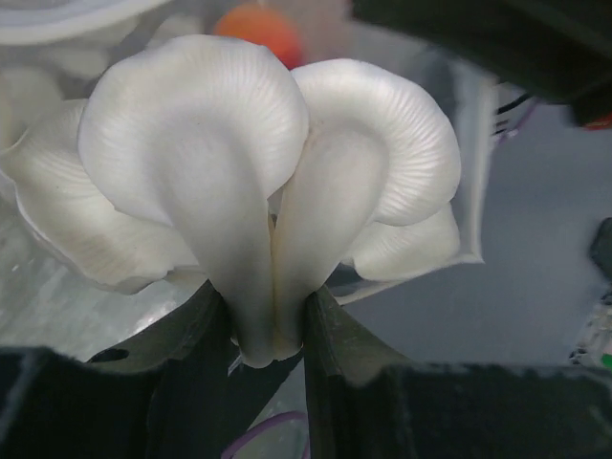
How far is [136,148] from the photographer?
0.338ft

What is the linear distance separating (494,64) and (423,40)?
2.5 centimetres

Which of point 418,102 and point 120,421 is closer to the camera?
point 120,421

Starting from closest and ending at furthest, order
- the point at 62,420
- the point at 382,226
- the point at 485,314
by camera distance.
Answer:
1. the point at 62,420
2. the point at 382,226
3. the point at 485,314

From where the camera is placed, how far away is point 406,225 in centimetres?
13.3

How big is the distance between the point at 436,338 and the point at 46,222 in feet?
1.54

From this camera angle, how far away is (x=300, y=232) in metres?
0.11

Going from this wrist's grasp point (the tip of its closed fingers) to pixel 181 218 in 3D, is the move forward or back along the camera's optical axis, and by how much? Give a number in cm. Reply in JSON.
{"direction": "back", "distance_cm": 4.6}

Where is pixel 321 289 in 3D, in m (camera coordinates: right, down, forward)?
(0.004, 0.017, 0.120)

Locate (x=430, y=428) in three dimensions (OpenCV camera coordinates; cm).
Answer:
(0.9, 1.5, 3.1)

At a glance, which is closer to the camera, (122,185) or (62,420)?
(62,420)

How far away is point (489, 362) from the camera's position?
0.55 meters

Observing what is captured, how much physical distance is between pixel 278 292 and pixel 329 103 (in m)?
0.06

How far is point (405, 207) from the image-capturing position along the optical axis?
0.13 meters

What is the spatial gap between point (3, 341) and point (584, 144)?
30.10 inches

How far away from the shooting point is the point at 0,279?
0.952 feet

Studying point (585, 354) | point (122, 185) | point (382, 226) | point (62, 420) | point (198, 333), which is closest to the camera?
point (62, 420)

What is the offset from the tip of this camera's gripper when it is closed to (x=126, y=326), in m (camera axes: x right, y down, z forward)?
(-0.136, 0.062, 0.186)

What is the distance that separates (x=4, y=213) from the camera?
29.0cm

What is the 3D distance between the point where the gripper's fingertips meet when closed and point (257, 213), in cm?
4.8

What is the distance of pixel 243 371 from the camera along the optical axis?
0.38 metres

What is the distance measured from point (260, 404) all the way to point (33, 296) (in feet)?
0.72

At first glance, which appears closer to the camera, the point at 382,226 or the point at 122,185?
the point at 122,185

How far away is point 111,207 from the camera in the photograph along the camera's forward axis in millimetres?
123

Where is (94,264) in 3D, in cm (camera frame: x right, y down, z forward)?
(-6.5, 1.1, 12.4)

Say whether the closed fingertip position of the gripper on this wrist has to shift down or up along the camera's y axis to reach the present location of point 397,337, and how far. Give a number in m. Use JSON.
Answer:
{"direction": "down", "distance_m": 0.104}

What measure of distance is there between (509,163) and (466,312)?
0.20 m
